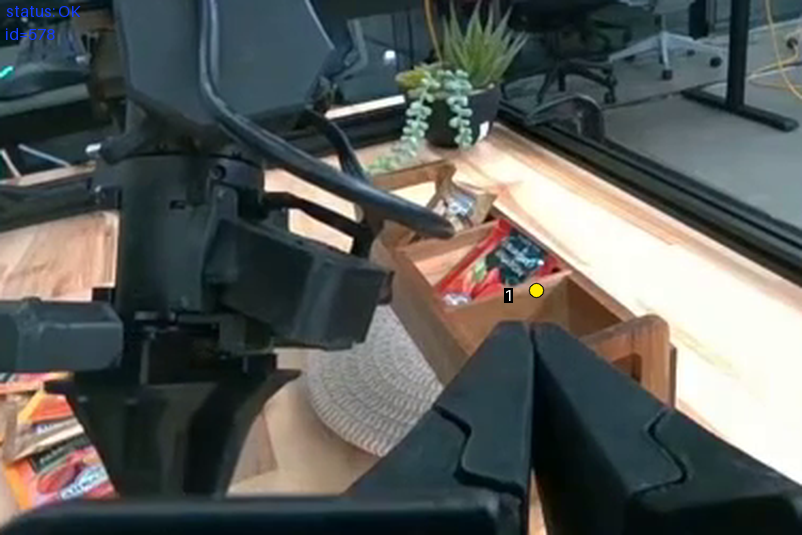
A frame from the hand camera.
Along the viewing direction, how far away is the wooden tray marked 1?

34.9 cm

